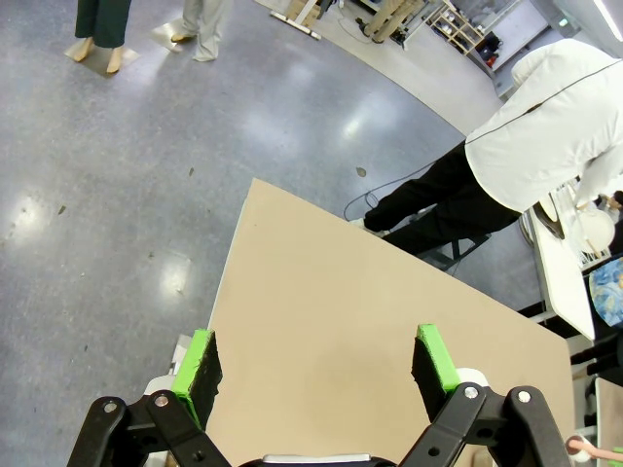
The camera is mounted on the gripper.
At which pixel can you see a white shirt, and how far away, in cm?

x=545, y=126, 82 cm

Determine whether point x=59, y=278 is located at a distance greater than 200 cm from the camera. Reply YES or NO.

NO

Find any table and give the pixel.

x=321, y=291

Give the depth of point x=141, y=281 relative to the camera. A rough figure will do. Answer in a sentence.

From the look of it, point x=141, y=281 is 116 cm from the camera.

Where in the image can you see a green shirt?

The camera can't see the green shirt from here.

